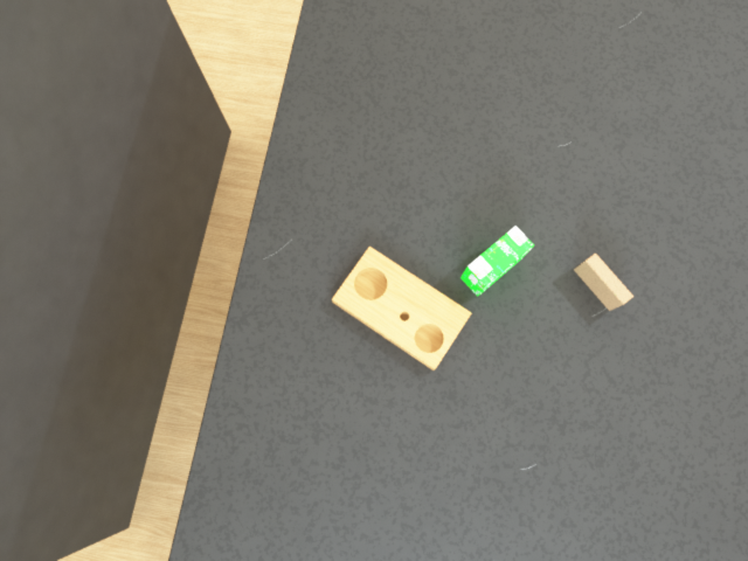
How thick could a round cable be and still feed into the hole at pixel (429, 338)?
~0.031 m

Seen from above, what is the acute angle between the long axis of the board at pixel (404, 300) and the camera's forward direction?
~56°

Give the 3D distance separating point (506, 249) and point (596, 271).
~0.098 m

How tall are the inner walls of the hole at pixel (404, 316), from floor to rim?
~0.012 m

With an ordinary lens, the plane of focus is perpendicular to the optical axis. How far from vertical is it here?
~77°

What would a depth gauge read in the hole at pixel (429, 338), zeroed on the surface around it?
~0.014 m

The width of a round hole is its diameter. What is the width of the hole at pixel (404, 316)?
~0.010 m

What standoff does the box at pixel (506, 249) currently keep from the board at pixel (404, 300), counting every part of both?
~0.023 m

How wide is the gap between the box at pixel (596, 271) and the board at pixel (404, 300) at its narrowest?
~0.128 m

